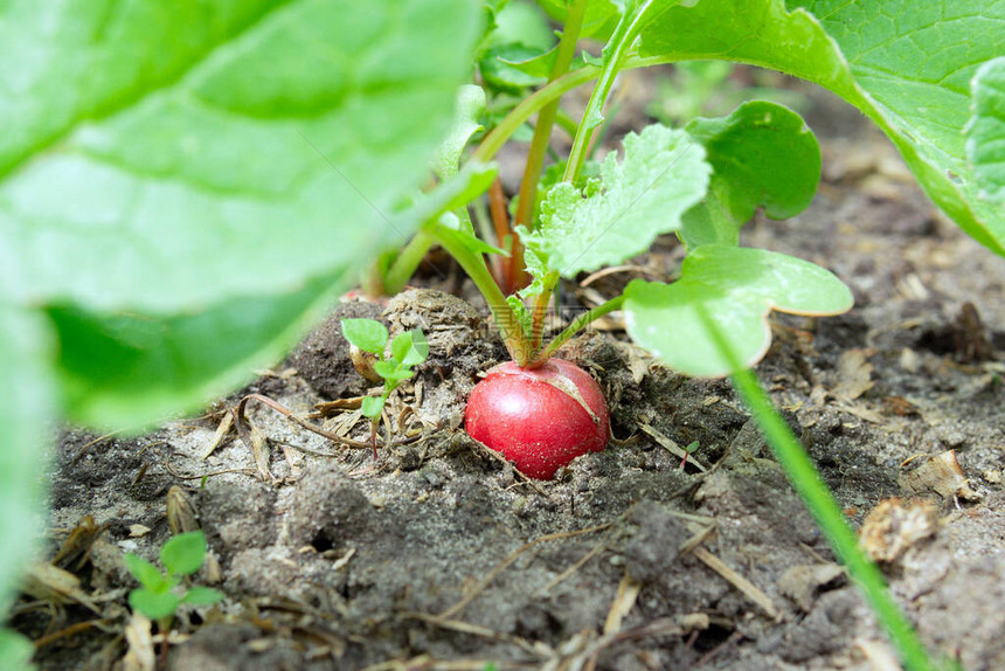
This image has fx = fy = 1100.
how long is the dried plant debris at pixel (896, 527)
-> 1.4 centimetres.
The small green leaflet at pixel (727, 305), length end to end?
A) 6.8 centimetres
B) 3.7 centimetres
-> B
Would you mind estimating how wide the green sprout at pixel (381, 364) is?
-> 1.4 centimetres.
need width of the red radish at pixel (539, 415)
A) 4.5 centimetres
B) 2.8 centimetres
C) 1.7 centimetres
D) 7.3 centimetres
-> B
